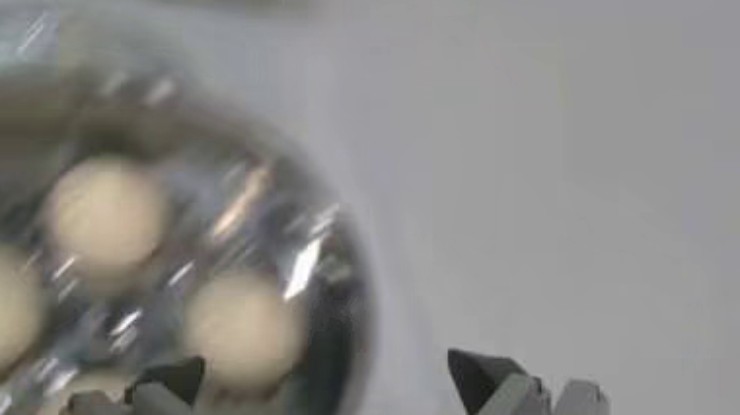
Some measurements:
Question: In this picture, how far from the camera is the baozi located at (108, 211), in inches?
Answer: 16 inches

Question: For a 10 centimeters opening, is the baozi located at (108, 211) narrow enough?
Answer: yes

